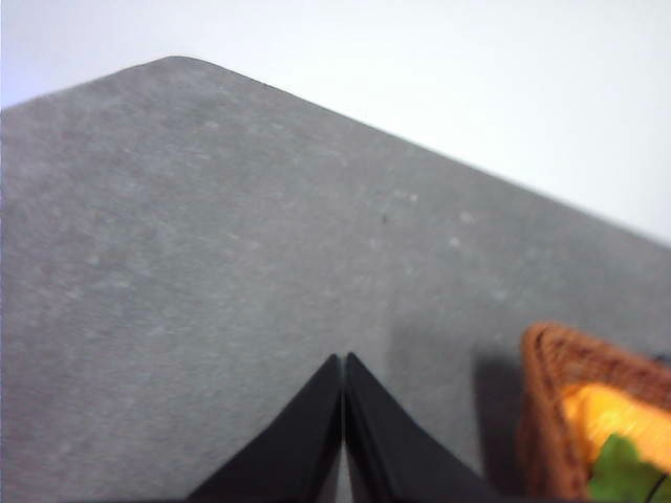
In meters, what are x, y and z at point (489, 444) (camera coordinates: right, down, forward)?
(0.085, 0.118, 0.291)

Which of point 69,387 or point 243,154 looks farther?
point 243,154

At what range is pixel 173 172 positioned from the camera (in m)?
0.422

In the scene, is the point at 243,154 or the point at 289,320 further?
the point at 243,154

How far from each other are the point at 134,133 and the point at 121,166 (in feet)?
0.226

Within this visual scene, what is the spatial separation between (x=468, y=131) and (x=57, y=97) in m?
0.535

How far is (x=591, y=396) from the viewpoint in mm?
261

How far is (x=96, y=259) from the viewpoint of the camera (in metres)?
0.304

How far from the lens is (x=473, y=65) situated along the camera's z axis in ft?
2.236

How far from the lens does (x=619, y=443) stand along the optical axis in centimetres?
22.1

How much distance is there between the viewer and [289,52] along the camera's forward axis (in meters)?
0.705

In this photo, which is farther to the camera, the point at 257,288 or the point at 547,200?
the point at 547,200

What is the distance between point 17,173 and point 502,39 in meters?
0.599

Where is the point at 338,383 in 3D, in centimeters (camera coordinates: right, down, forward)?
(-0.2, 3.0, 10.9)

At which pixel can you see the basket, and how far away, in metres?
(555, 409), 0.231 metres

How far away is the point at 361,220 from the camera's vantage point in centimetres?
47.2

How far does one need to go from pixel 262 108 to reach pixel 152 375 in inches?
18.20

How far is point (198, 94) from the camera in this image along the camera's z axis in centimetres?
59.5
